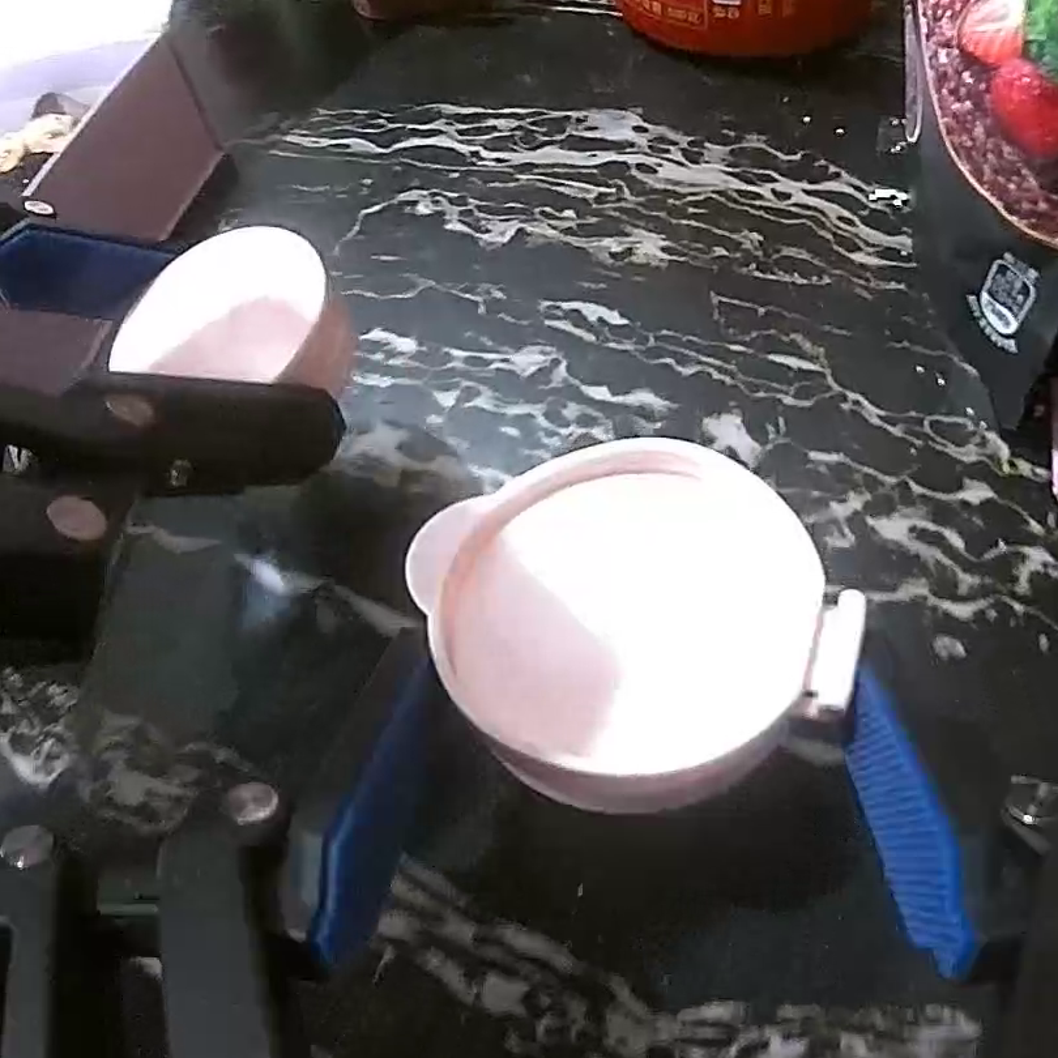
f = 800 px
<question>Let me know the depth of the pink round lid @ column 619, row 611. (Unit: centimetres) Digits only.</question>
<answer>11.8</answer>
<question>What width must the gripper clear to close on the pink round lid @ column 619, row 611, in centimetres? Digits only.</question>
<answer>5.8</answer>
